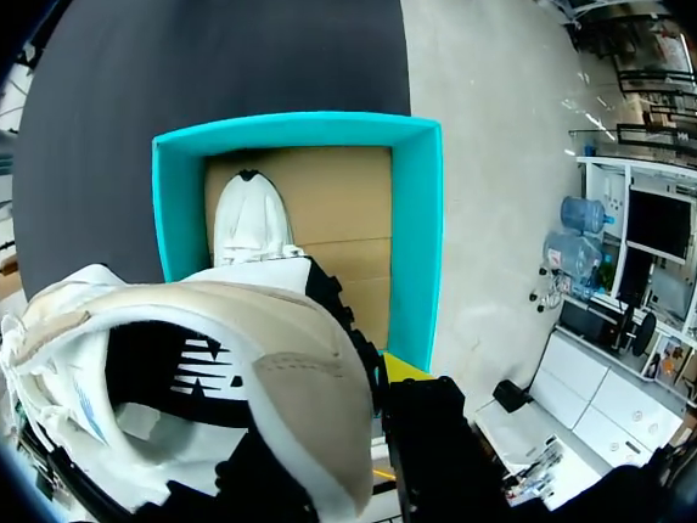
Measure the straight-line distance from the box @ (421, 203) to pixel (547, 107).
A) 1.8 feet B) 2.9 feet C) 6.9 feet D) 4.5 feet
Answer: C) 6.9 feet
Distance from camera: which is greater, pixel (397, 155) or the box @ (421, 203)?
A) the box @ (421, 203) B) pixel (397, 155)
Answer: B) pixel (397, 155)
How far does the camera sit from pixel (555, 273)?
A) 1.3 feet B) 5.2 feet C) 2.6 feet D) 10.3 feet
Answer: B) 5.2 feet
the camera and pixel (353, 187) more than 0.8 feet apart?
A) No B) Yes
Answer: B) Yes
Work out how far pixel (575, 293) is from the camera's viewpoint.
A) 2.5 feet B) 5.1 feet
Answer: B) 5.1 feet
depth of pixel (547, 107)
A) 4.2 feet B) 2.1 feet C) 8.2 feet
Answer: A) 4.2 feet
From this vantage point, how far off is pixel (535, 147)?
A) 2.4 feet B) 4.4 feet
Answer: B) 4.4 feet
